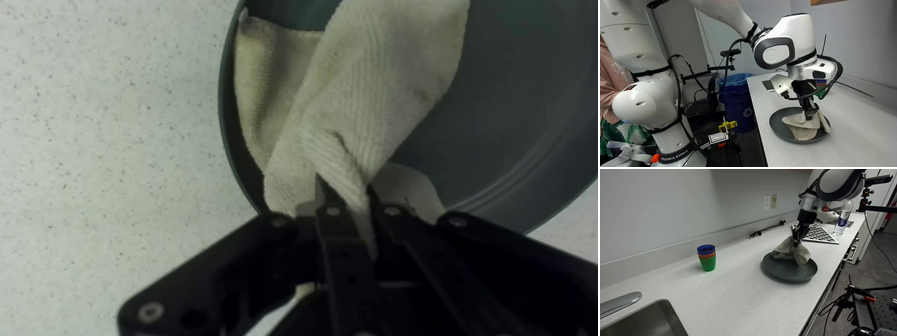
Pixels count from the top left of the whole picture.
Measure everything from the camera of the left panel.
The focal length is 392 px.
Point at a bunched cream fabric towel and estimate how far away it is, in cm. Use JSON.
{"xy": [376, 74], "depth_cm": 15.4}
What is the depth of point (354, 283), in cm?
8.8
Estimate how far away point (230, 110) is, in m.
0.217
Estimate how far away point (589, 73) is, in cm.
25.0
